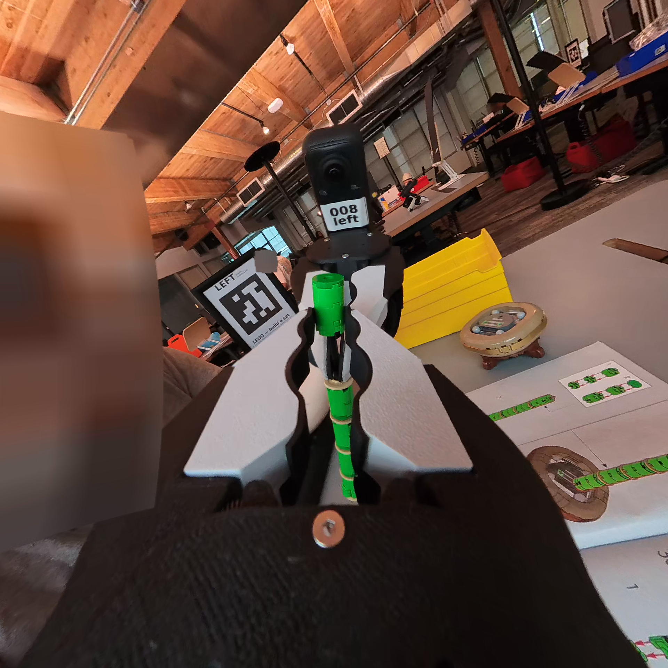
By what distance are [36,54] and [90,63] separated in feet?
1.183

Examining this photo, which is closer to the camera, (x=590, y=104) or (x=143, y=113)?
(x=590, y=104)

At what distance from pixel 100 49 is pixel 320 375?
3.701 m

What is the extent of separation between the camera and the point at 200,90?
2.480 m

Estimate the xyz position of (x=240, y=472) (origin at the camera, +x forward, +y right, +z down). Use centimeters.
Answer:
(6.3, -2.1, 3.1)

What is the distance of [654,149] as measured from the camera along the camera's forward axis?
2435 mm

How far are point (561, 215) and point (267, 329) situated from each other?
2836 millimetres

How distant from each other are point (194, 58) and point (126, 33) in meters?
0.519

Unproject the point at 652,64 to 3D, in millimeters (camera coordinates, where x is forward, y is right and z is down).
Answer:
(1635, 1860, -1570)

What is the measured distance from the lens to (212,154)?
4.640 metres

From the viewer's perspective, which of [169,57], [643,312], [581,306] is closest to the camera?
[643,312]

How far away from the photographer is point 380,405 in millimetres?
80

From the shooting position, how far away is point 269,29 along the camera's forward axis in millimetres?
2218

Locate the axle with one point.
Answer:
[336,350]

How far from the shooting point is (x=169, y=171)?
16.184 feet

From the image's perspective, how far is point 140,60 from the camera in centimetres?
237.1

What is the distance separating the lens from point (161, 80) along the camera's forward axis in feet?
8.156

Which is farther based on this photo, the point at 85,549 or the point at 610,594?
the point at 610,594
